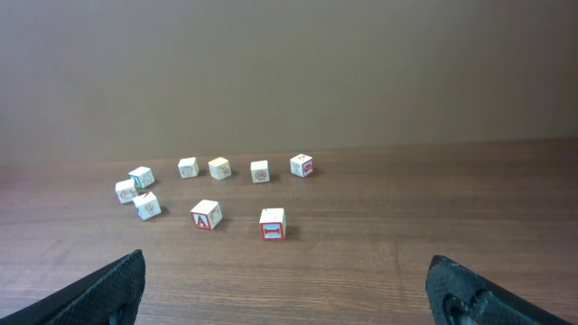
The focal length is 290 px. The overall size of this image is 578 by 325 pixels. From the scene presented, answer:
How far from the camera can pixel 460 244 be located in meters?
0.339

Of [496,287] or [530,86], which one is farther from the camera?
[530,86]

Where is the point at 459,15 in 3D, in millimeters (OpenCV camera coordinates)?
(287, -243, 480)

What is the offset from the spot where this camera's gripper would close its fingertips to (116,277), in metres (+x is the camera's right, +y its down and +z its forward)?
(-0.046, -0.003, -0.015)

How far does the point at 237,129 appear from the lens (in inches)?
24.59

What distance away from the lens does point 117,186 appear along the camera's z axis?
19.98 inches

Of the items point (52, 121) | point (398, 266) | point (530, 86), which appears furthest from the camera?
point (52, 121)

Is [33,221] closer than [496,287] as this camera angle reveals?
No

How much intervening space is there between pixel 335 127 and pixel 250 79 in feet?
0.637

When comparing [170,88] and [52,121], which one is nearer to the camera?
[170,88]

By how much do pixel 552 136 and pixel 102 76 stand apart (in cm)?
90.2

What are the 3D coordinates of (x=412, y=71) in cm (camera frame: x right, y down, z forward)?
(22.9, -16.4, 53.0)

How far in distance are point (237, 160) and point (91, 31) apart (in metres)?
0.378

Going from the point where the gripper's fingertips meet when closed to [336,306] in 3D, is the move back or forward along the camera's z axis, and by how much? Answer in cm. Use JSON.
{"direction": "forward", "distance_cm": 19.0}

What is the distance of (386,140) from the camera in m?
0.597

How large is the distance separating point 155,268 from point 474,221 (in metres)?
0.405

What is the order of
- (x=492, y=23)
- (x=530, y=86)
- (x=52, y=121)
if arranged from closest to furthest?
(x=492, y=23) → (x=530, y=86) → (x=52, y=121)

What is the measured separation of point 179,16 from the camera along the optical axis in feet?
1.753

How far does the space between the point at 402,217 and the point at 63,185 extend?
658 millimetres

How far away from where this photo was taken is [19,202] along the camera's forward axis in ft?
1.832

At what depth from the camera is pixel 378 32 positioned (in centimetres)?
50.7

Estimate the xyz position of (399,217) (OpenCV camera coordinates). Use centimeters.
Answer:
(15.4, 7.5, 39.7)

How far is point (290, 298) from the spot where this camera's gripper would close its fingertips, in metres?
0.230

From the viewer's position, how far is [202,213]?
40.7 cm

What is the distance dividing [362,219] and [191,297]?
0.233 m

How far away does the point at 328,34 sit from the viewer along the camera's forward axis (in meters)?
0.519

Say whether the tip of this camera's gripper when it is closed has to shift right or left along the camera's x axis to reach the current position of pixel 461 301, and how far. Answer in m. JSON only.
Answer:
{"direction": "right", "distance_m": 0.047}
